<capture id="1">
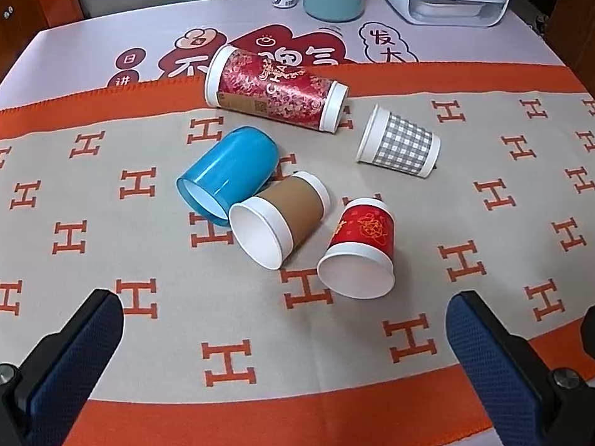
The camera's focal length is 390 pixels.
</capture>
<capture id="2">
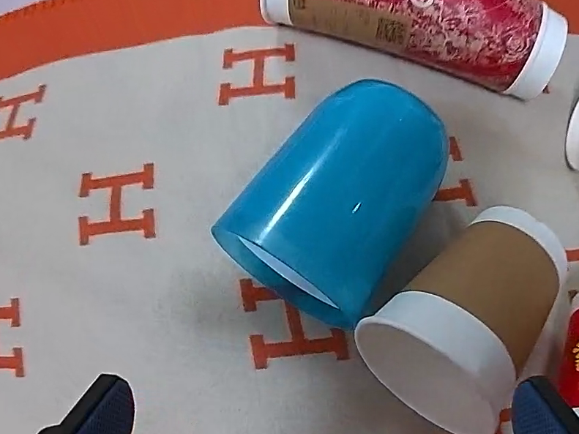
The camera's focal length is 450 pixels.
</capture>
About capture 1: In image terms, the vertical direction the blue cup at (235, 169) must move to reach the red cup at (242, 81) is up.
